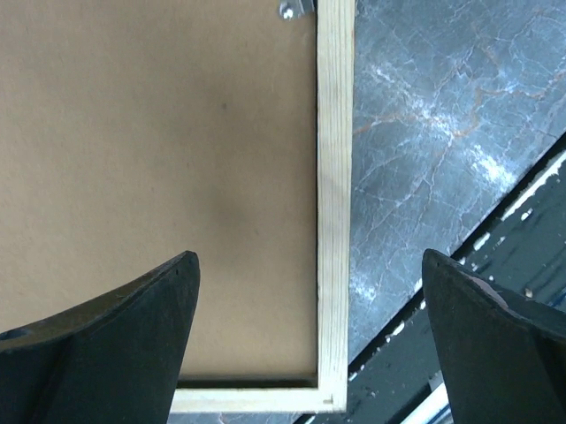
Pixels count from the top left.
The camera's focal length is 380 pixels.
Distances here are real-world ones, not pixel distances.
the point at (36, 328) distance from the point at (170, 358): 4cm
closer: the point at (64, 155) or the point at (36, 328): the point at (36, 328)
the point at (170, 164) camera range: 20cm
